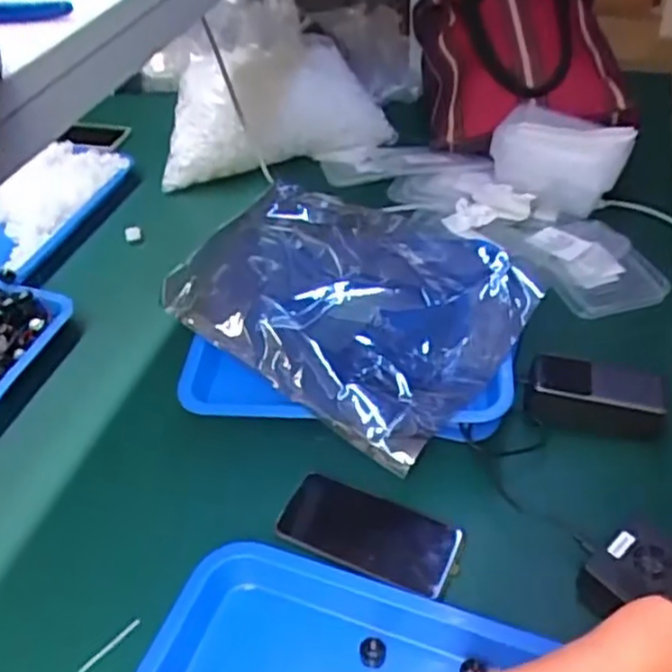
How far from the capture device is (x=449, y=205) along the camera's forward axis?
3.062 feet

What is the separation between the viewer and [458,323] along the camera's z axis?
27.89 inches

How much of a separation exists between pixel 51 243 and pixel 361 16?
1.842 feet

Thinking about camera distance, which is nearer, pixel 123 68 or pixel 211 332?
pixel 211 332

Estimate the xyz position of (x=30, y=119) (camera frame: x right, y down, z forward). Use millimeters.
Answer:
(-517, -366, 1188)

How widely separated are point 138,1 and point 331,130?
0.41 m

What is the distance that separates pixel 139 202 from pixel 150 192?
3.6 centimetres

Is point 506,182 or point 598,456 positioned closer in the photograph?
point 598,456

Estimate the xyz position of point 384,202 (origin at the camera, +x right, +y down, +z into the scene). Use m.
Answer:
(0.065, -0.180, 0.947)

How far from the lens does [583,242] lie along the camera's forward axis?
2.892ft

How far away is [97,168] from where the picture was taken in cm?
101.2

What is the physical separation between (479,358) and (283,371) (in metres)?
0.19

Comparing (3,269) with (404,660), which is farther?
(3,269)

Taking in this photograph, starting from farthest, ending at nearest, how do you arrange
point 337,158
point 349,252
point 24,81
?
1. point 24,81
2. point 337,158
3. point 349,252

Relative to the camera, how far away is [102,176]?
1008mm

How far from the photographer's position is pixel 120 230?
0.93 metres

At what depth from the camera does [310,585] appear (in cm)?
59.4

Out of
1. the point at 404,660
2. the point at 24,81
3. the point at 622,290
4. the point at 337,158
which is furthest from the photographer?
the point at 24,81

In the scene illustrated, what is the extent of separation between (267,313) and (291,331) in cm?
3.4

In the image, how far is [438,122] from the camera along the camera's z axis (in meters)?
1.09

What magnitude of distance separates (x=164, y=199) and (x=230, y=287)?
277 millimetres

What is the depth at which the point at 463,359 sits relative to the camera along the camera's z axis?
0.69 m

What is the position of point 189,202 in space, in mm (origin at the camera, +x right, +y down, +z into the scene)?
(-208, -190, 997)
